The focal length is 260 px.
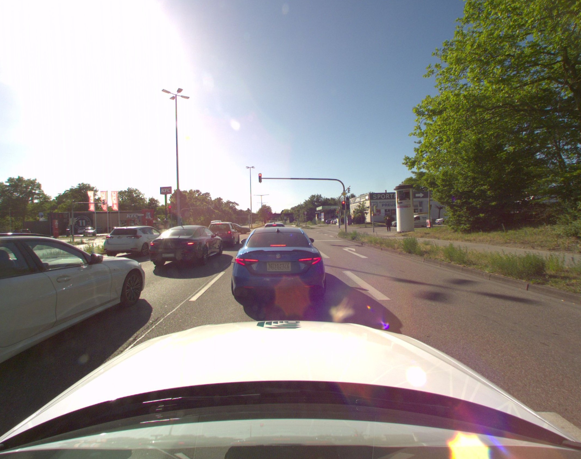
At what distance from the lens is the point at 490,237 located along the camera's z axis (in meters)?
13.4

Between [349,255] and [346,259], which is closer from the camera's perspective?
[346,259]

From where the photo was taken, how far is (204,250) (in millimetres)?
9442

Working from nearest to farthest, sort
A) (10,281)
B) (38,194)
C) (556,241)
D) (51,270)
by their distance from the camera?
(10,281) < (51,270) < (556,241) < (38,194)

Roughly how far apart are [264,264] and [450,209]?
15551mm

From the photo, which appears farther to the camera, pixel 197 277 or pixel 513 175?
pixel 513 175

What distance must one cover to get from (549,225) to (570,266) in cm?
678

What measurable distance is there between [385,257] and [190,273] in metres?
7.86

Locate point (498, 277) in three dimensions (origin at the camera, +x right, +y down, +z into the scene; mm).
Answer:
(5101, 1148, 6883)

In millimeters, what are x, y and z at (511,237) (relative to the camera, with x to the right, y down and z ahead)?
(9743, 342, 12366)

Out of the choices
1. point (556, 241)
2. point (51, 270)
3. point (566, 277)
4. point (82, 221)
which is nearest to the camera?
point (51, 270)

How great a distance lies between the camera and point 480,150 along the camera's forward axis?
14.6 meters

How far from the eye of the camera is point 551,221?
1242 cm

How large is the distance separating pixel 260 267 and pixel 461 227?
50.2ft

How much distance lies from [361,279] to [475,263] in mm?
3925

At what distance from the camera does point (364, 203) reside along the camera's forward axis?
177 feet

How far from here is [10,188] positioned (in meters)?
70.0

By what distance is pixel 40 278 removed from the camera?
292 cm

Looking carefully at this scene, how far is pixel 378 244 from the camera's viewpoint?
15.3 m

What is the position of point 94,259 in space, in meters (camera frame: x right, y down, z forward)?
(-2.96, 0.45, 3.80)

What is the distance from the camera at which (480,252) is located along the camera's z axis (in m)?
9.77

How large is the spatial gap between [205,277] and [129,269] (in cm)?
263

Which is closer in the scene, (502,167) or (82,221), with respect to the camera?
(502,167)
